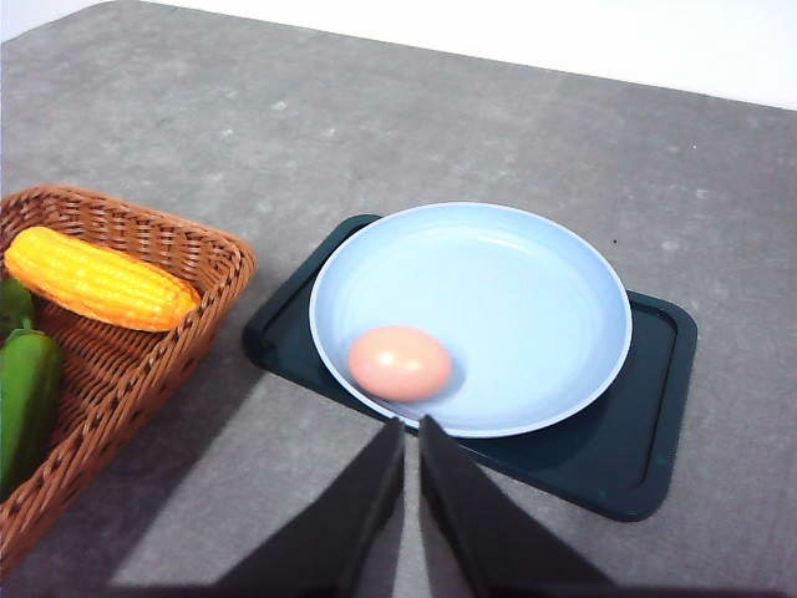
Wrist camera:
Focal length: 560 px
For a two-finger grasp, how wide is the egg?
5.7 cm
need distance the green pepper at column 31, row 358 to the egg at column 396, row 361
19.9 cm
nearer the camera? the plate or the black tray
The black tray
